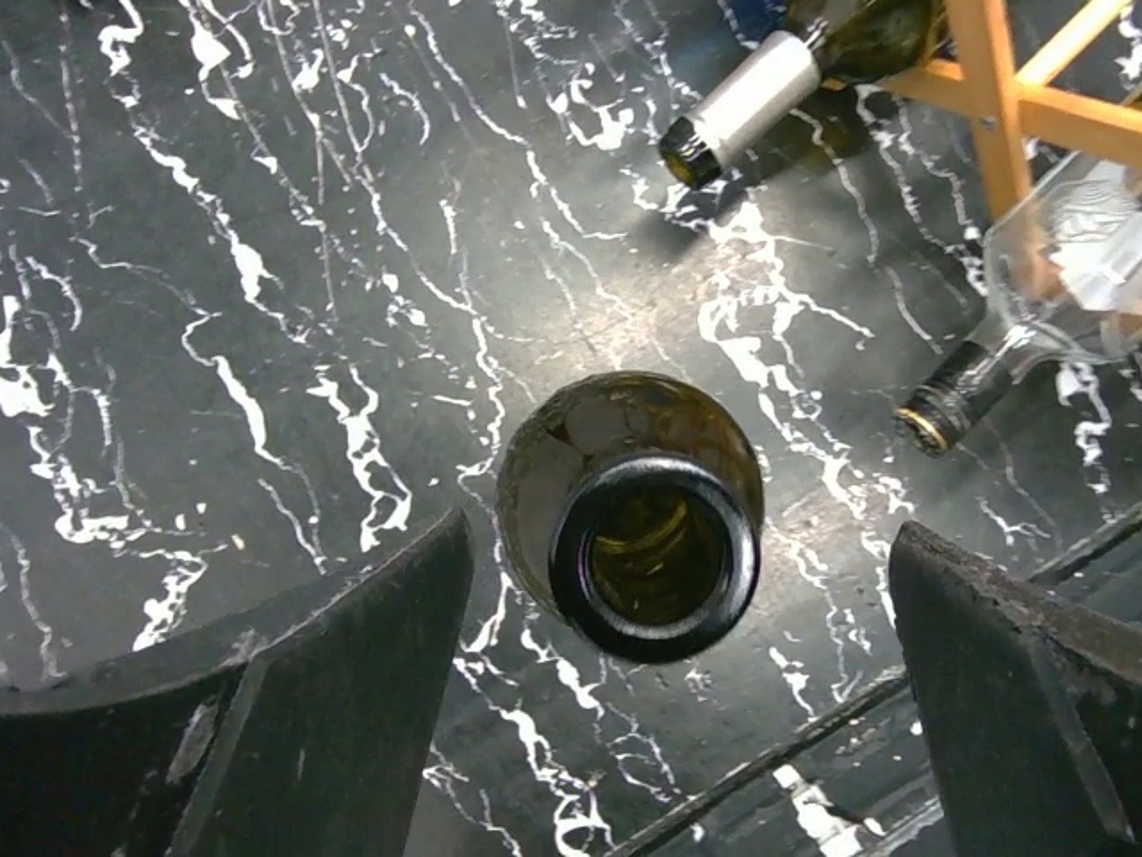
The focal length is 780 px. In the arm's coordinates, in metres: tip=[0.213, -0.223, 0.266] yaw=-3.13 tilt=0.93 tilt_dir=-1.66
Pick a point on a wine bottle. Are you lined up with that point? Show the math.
Wine bottle: at (844, 40)
Going straight down, the gripper lands at: (614, 490)
Offset right in the picture ≈ 0.085 m
Offset up in the picture ≈ 0.185 m
Picture right, in the arm's axes = (cos(yaw), sin(yaw)) = (cos(-3.13), sin(-3.13)) = (-1.000, -0.012)
Picture up, in the arm's axes = (-sin(yaw), cos(yaw)) = (0.012, -1.000)
Move = offset right * picture right + offset up * picture up = 0.085 * (-1.000, -0.012) + 0.185 * (0.012, -1.000) = (-0.083, -0.186) m
Target = tip + move = (0.213, -0.223) + (-0.083, -0.186) = (0.130, -0.409) m
Length of the move = sqrt((-0.083)^2 + (-0.186)^2) = 0.204 m
Lined up (within 0.02 m)? 0.204 >= 0.02, so no
